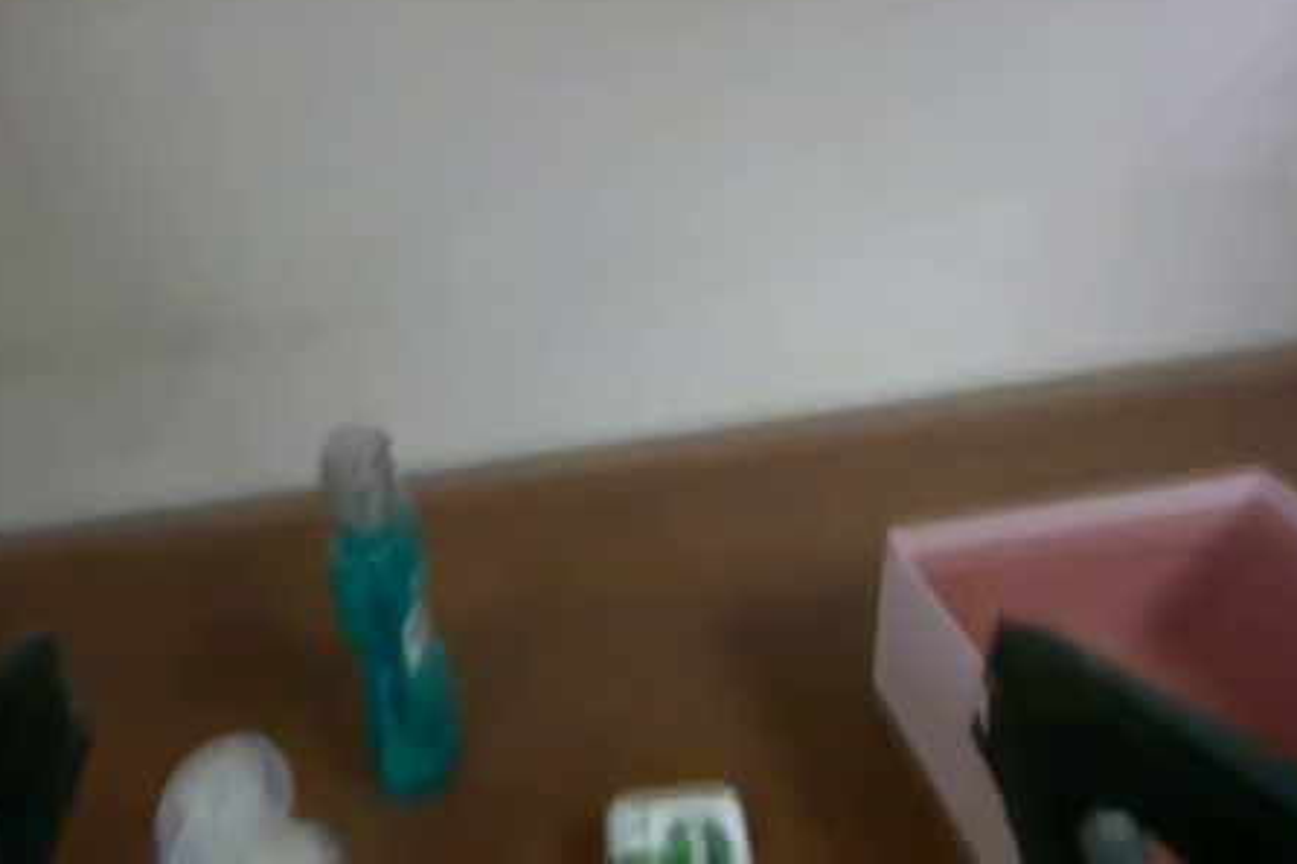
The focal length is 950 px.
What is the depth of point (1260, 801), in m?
0.06
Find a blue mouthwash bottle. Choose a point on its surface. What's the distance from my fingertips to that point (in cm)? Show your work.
Where the fingertips would meet: at (532, 676), depth ≈ 9.5 cm
Blue mouthwash bottle: at (379, 583), depth ≈ 39.5 cm
Forward = object depth − fingertip depth = 39.5 − 9.5 = 30.0 cm
Right of the fingertips ≈ -6.7 cm
Down from the fingertips ≈ 6.7 cm
Straight-line distance = √(forward² + right² + down²) = √(30.0² + (-6.7)² + 6.7²) = 31.5 cm
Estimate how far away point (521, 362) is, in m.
0.67
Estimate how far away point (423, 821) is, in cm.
43.1
